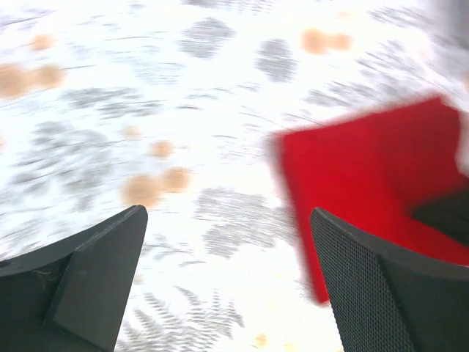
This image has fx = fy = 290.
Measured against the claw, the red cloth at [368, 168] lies right.
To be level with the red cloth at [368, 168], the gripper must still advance 0.162 metres.
